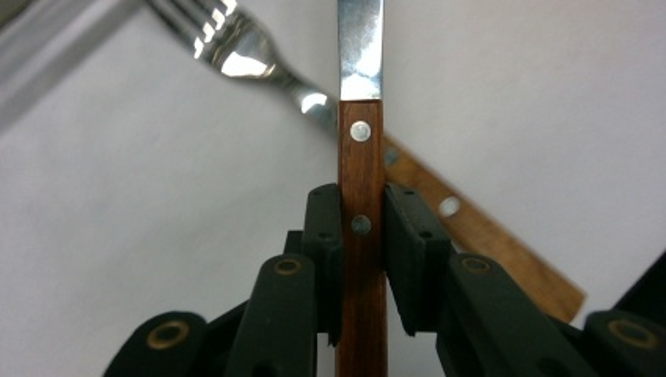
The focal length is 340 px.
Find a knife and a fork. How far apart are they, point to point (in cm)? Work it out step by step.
Knife: pixel (362, 346), depth: about 8.6 cm
Fork: pixel (228, 40), depth: about 12.2 cm
Difference across the image: about 10.4 cm
Depth difference = 12.2 - 8.6 = 3.6 cm
Distance = sqrt(difference across the image^2 + depth difference^2) = sqrt(10.4^2 + 3.6^2) = 11.0 cm
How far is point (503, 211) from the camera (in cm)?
12.7
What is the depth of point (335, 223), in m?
0.078
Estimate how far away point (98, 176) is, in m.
0.120
